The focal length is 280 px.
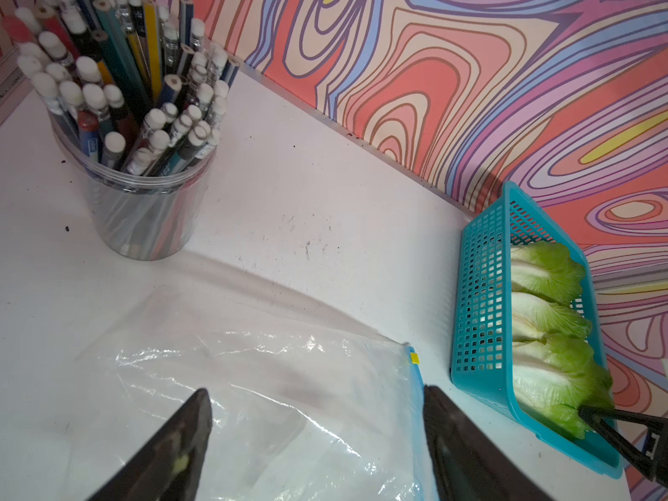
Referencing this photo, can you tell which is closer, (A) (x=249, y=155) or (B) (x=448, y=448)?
(B) (x=448, y=448)

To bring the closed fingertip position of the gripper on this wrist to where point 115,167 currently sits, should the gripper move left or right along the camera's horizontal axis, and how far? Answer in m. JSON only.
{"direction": "left", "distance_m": 0.105}

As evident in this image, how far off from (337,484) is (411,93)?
1.599 feet

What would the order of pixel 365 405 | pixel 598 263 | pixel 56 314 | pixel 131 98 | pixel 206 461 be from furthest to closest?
pixel 598 263 → pixel 365 405 → pixel 206 461 → pixel 56 314 → pixel 131 98

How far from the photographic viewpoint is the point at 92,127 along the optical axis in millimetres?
113

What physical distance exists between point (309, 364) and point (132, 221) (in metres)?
0.221

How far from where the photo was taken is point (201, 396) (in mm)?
85

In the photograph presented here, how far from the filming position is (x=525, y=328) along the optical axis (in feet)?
1.427

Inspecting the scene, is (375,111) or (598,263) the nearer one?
(375,111)

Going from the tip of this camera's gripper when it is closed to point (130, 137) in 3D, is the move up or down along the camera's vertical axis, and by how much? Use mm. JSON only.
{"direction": "up", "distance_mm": 103}

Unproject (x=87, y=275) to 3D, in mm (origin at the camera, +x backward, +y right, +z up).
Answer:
(-230, -214, -21)

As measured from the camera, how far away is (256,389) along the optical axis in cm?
27.9

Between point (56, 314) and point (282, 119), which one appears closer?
point (56, 314)

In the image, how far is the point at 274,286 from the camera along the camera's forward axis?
321mm

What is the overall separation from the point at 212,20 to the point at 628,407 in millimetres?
1121

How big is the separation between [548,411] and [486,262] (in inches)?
7.93

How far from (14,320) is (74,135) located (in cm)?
17.4

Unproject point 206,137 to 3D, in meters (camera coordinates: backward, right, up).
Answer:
(-0.130, -0.062, 0.051)

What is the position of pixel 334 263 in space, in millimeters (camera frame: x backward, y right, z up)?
(-377, 0, -16)

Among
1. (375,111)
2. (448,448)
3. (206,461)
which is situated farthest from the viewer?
(375,111)

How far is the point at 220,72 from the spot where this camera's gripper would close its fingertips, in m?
0.155

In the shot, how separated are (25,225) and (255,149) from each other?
23.4 cm

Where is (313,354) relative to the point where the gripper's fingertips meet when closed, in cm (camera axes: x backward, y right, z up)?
(-22.8, -1.8, -6.3)

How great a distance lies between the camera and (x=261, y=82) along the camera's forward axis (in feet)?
1.368

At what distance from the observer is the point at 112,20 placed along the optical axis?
123 mm

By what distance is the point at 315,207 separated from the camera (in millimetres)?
387

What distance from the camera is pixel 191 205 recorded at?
21.2cm
